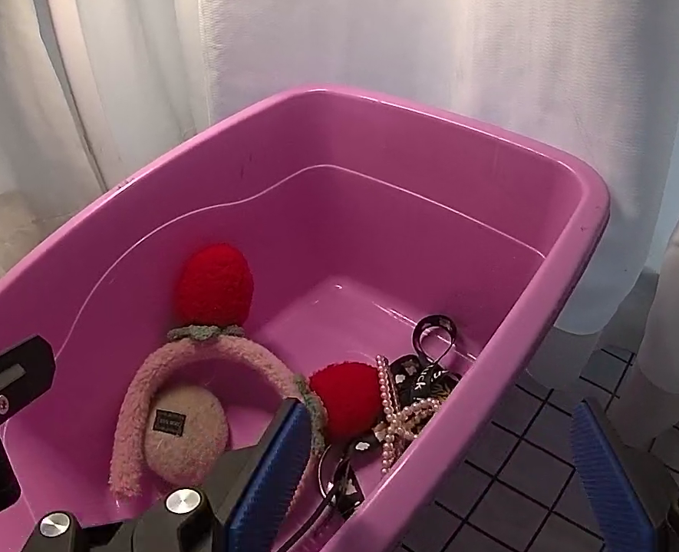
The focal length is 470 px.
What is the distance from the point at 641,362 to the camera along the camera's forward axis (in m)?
0.26

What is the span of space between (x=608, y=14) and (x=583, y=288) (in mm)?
173

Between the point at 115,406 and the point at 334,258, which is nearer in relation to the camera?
the point at 115,406

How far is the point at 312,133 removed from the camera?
0.35 m

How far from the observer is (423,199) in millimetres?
327

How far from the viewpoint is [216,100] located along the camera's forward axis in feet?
1.11

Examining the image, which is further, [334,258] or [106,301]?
[334,258]

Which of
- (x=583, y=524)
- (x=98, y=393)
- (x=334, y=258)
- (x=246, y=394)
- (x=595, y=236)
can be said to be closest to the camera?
(x=595, y=236)

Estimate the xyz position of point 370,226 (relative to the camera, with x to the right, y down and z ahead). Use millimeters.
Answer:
(24, -40, 380)

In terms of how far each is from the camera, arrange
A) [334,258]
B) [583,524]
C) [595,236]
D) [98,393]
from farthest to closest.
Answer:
[334,258] → [98,393] → [583,524] → [595,236]

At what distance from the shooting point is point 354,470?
31.0 cm

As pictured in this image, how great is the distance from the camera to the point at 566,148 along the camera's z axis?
0.24m

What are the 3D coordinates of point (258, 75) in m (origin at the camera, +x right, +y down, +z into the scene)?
(-0.067, -0.149, 0.329)

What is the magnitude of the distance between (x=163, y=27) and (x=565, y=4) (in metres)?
0.47

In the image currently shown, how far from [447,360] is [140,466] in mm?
252

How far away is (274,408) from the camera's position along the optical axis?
14.01 inches

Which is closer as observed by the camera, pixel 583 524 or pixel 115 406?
pixel 583 524

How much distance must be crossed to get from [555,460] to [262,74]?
0.36 m

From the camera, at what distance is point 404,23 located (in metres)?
0.32

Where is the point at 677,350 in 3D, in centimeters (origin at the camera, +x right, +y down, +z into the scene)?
(20.4, 4.5, 23.0)

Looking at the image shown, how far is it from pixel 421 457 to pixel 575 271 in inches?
4.10

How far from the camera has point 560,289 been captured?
0.17m

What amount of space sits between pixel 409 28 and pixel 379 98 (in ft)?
0.22
